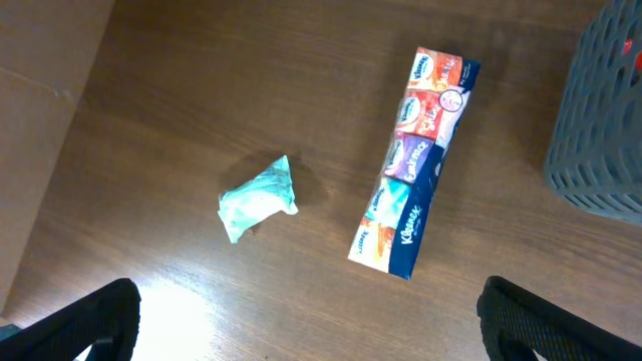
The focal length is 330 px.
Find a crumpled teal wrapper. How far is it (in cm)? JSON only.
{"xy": [258, 197], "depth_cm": 42.3}
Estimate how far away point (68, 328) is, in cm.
6.5
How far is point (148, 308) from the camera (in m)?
0.49
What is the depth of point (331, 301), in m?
0.43
